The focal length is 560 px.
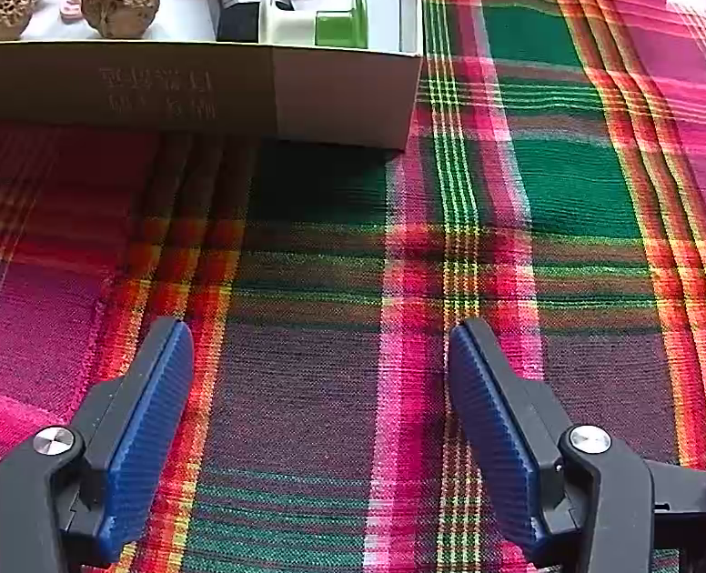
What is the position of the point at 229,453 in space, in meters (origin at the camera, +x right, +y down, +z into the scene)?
(-0.026, 0.037, 0.116)

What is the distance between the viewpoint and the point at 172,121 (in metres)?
0.152

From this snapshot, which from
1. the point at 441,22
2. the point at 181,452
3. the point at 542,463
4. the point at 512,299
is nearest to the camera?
the point at 542,463

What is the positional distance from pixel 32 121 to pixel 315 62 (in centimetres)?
9.8

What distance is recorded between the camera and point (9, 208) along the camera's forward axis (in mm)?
141

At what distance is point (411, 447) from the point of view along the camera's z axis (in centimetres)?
11.9

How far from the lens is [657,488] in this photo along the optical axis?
0.073 metres

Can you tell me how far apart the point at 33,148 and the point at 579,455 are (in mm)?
168

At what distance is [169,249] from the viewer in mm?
138

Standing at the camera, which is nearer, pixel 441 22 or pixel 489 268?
pixel 489 268

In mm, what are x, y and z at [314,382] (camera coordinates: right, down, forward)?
(-8, 22, 125)

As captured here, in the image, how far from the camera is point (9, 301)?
0.128 m

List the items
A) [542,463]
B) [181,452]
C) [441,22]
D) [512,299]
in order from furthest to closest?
[441,22], [512,299], [181,452], [542,463]

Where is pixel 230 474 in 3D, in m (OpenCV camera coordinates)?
(-0.025, 0.041, 0.114)

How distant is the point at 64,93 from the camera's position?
142 millimetres

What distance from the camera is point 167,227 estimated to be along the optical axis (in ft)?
0.465

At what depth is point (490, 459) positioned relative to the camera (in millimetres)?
90

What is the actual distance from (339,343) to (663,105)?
147mm

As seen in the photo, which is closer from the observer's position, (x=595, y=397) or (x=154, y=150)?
(x=595, y=397)

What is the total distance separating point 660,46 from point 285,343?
0.648 ft

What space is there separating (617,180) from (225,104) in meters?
0.120

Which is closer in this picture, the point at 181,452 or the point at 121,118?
the point at 181,452

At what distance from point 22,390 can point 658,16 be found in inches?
11.11
